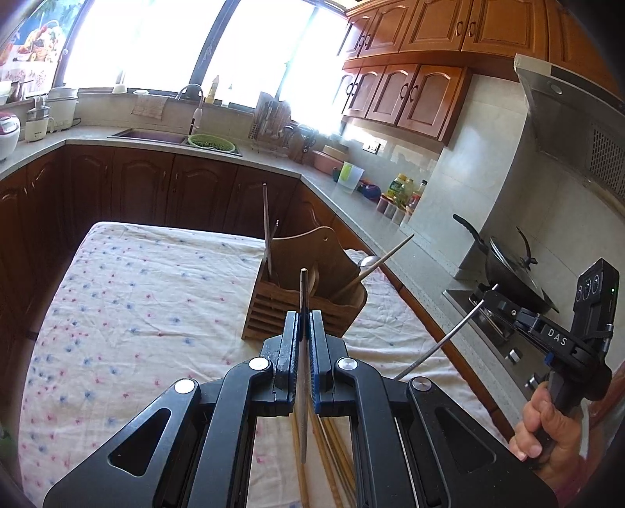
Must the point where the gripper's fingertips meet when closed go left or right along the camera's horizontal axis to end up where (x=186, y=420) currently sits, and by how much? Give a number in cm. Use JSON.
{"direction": "left", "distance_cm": 3.0}

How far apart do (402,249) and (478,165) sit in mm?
478

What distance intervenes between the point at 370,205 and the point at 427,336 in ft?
2.92

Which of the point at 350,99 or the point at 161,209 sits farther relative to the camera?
the point at 350,99

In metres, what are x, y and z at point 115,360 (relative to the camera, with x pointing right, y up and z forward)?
(-0.238, -0.133, 0.220)

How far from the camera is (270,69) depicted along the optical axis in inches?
58.34

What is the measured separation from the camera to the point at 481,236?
711 millimetres

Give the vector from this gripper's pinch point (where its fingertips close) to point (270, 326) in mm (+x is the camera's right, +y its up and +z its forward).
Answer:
(-43, -65, 202)

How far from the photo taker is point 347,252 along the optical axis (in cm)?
73.5

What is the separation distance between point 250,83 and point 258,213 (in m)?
1.11

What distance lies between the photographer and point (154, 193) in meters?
1.10

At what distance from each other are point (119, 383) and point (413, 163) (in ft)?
5.13

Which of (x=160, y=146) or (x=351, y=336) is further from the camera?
(x=160, y=146)

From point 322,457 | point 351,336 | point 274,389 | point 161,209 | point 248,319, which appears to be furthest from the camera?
point 161,209

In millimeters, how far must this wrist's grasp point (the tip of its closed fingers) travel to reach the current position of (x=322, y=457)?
229

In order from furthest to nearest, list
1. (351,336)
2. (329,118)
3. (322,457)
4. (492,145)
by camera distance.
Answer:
(329,118) > (492,145) > (351,336) > (322,457)

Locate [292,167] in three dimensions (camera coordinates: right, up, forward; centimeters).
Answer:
(-4.9, 54.6, 141.8)

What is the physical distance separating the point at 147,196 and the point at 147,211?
0.09 metres

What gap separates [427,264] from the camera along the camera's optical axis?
0.80 meters

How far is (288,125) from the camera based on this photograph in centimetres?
148.6

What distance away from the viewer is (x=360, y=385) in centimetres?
6.4

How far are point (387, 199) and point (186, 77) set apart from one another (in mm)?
1703

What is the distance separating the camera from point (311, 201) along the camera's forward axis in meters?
1.20

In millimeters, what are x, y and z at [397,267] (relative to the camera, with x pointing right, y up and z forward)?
(286, -33, 674)

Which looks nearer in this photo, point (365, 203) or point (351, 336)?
point (351, 336)

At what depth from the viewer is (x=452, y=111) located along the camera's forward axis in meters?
0.74

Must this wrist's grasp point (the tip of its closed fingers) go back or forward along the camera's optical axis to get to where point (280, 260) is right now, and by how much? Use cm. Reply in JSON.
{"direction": "forward", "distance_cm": 21.0}
